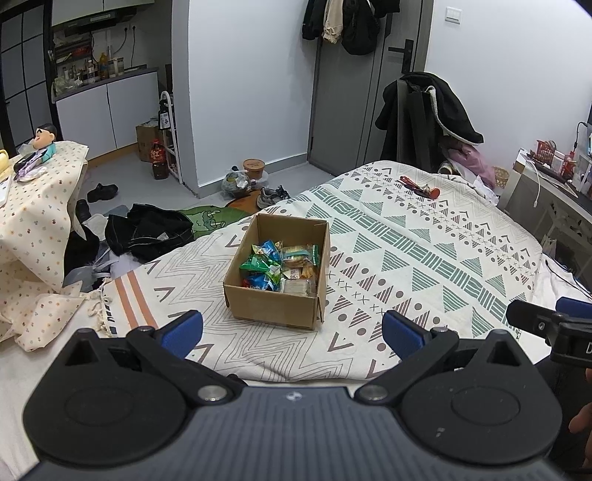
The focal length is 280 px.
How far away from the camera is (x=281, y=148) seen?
1872mm

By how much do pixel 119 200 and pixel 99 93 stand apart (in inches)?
43.91

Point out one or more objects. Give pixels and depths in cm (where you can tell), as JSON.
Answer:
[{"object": "open cardboard box", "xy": [274, 306], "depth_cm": 43.5}, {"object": "bedspread", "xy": [425, 255], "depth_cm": 62.3}, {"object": "cloth-covered table", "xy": [33, 206]}]

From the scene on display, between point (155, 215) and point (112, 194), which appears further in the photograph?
point (112, 194)

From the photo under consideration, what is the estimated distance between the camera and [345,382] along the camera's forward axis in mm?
384

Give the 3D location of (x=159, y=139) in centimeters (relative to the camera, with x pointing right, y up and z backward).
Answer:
(-95.2, 75.6, -168.9)

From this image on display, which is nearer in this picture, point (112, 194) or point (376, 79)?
point (376, 79)

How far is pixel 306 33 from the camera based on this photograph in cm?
132.8

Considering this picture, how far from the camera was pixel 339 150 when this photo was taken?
185.4 centimetres

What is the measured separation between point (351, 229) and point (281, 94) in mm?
1327

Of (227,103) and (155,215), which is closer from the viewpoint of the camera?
(155,215)

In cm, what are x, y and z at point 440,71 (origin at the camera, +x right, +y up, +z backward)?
(76.8, 90.9, -106.5)

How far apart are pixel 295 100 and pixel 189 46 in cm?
85.0

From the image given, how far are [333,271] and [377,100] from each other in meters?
1.340

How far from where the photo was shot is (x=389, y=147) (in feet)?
3.852

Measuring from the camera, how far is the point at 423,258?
617mm

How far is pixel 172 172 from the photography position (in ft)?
5.893

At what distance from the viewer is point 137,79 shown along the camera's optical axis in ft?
6.013
